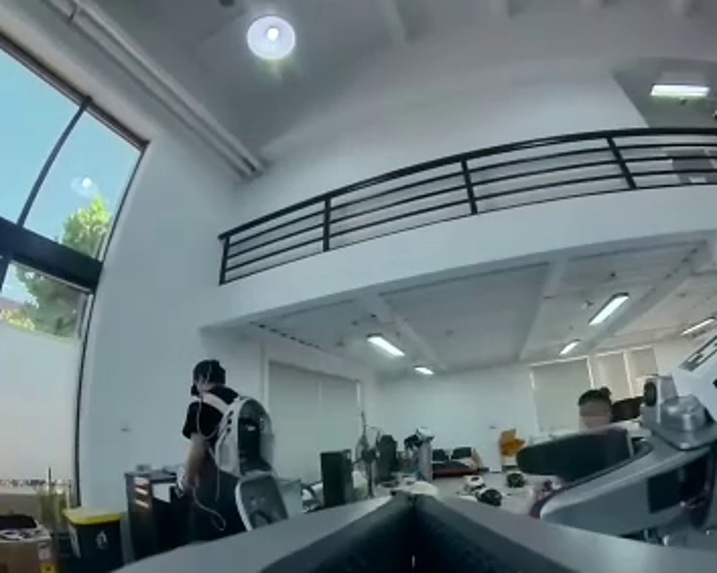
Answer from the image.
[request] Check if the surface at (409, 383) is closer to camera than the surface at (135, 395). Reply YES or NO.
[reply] NO.
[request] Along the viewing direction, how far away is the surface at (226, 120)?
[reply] Approx. 5.08m.
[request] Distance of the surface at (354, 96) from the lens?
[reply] Approx. 4.78m.
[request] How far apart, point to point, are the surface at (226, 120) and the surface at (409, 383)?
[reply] Approx. 6.82m.
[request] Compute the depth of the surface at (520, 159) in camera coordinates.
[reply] Approx. 3.62m.
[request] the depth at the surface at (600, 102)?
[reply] Approx. 3.55m.
